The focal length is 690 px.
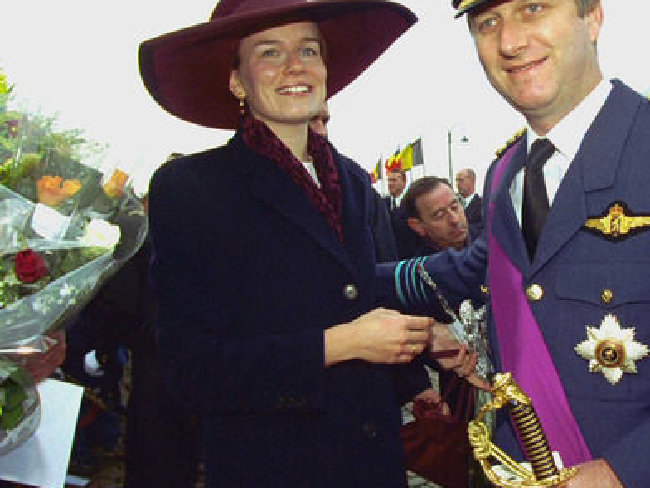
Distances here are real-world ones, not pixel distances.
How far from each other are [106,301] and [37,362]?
3390mm

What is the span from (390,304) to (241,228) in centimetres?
70

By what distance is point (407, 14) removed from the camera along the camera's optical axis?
2.90 m

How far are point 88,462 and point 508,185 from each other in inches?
259

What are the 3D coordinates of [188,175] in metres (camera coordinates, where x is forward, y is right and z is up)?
(2.55, -0.47, 0.24)

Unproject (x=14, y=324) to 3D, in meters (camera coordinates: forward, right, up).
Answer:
(1.98, -0.80, -0.21)

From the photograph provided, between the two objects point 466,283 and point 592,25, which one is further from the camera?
point 466,283

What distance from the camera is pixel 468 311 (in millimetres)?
2074

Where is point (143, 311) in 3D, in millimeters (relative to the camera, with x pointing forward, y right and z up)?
(5555, -1339, -507)

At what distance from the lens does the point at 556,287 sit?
1.70m

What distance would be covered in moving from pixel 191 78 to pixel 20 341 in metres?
1.34

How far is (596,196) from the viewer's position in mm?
1688

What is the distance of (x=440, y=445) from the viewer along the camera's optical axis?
2.85 metres

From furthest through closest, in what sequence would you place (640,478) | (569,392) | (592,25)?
(592,25)
(569,392)
(640,478)

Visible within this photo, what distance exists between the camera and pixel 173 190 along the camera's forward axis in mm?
2501

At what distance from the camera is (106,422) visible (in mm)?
7804

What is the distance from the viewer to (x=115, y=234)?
2125mm

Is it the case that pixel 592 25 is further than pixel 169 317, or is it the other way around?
pixel 169 317

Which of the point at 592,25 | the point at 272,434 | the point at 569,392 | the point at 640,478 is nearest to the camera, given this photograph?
the point at 640,478

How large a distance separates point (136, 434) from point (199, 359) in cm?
341

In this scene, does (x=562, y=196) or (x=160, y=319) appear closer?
(x=562, y=196)

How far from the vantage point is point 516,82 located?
1.92 meters

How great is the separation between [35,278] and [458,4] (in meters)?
1.43
